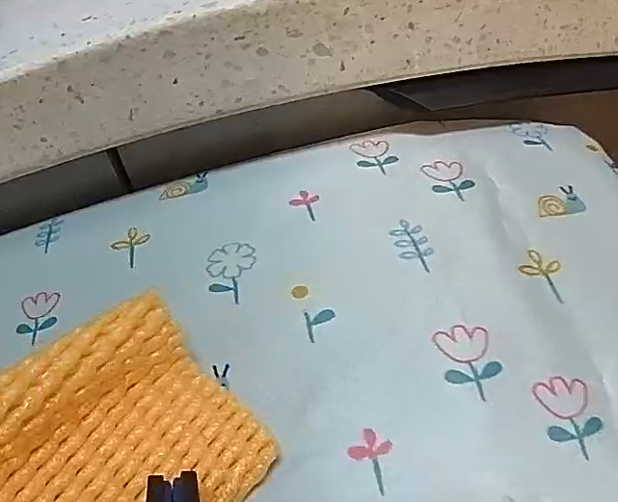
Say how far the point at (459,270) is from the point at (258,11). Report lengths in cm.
10.2cm.

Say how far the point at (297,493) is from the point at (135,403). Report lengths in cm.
4.4cm.

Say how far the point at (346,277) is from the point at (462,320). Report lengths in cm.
3.7cm.

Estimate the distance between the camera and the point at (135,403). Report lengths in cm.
13.4cm.

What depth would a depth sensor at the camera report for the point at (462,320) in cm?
16.1cm.

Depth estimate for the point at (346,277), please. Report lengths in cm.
17.9cm.

